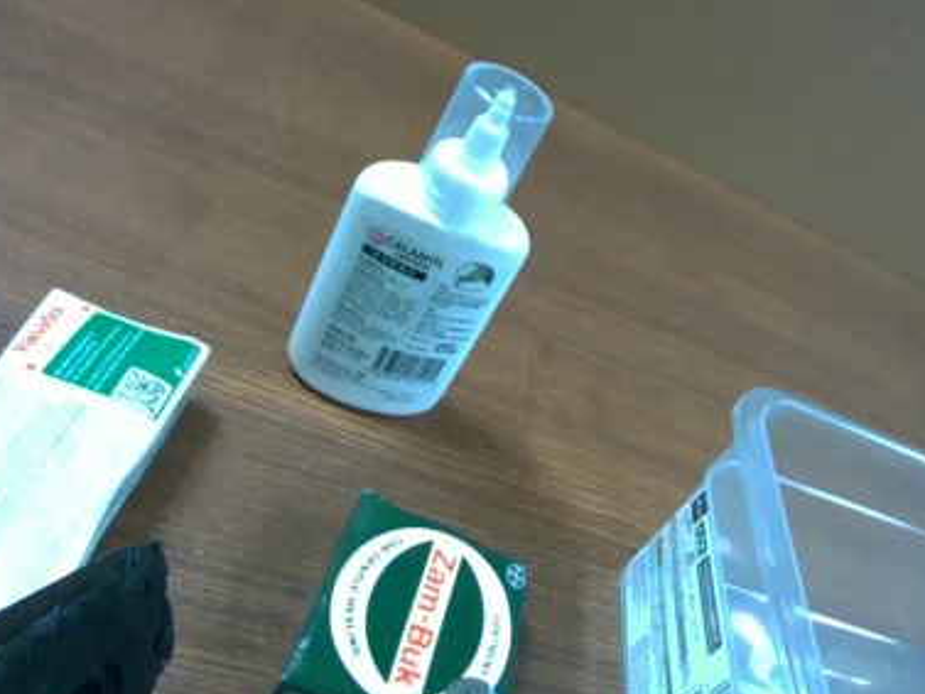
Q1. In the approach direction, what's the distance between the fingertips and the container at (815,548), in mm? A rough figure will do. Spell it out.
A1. One hundred sixty-nine millimetres

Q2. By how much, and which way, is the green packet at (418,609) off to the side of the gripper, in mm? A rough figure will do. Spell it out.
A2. Left by forty-two millimetres

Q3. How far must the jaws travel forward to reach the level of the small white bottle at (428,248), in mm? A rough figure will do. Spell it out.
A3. One hundred seventy millimetres

